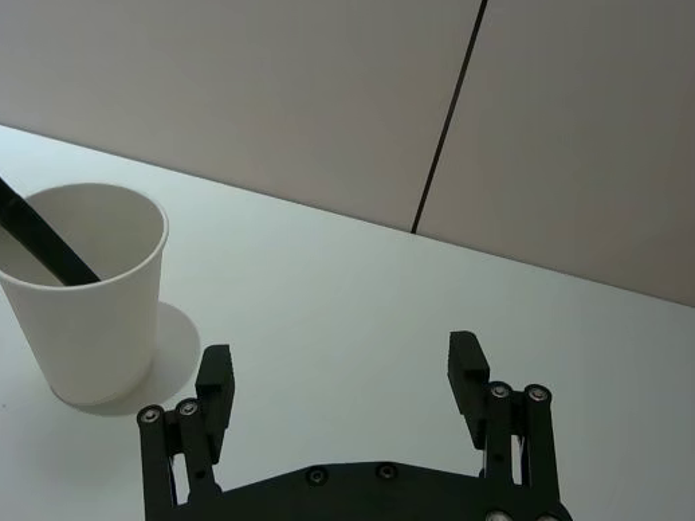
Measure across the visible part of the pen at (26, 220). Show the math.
Actual size ≈ 1.7 cm
Endpoints: (11, 235), (35, 212)
Apparent size = √((35 - 11)² + (235 - 212)²) = 33 px
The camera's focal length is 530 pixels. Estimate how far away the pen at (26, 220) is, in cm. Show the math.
Depth = focal length × actual size / apparent size = 530 × 1.7 / 33 = 27.3 cm
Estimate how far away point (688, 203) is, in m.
0.419
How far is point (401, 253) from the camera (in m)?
0.482
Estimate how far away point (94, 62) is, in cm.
48.4
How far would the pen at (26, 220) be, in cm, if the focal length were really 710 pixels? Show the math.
Depth = focal length × actual size / apparent size = 710 × 1.7 / 33 = 36.6 cm
